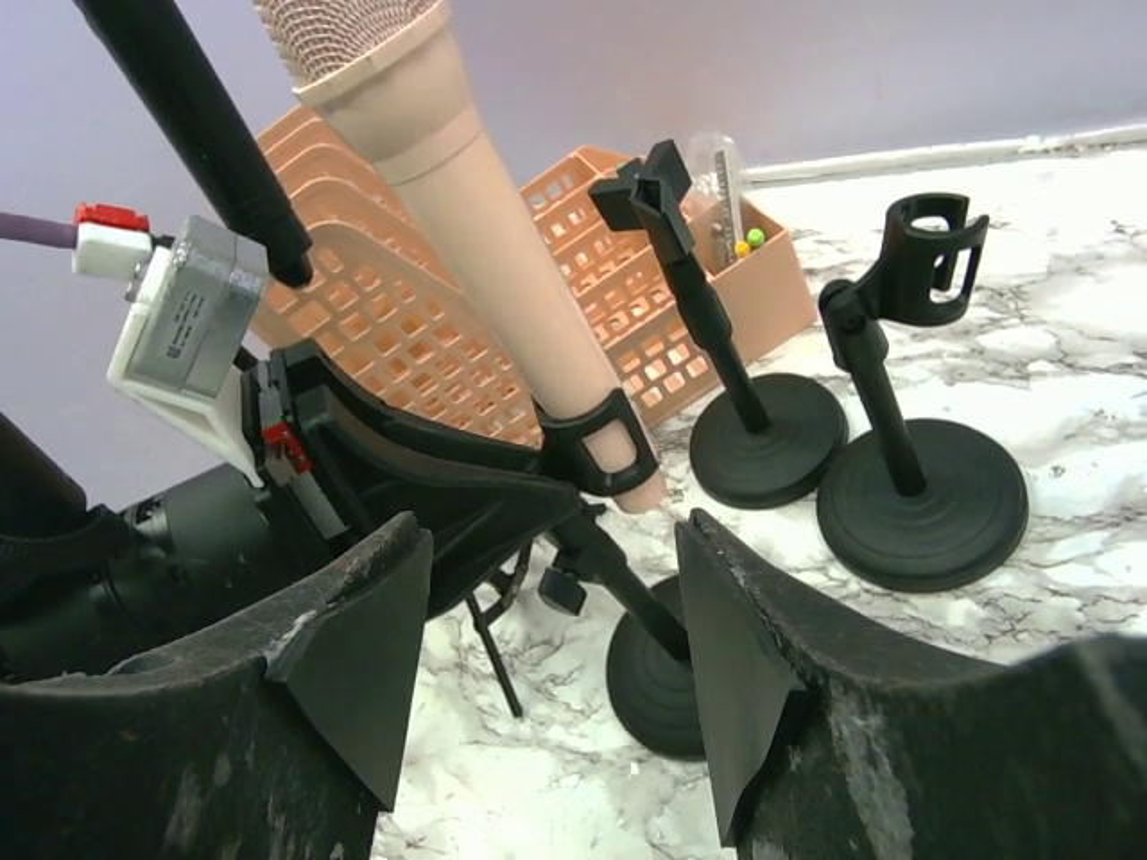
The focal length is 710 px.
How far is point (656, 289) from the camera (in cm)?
58.2
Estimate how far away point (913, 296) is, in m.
0.298
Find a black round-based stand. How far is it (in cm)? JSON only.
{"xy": [945, 536], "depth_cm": 37.8}
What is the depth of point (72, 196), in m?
0.605
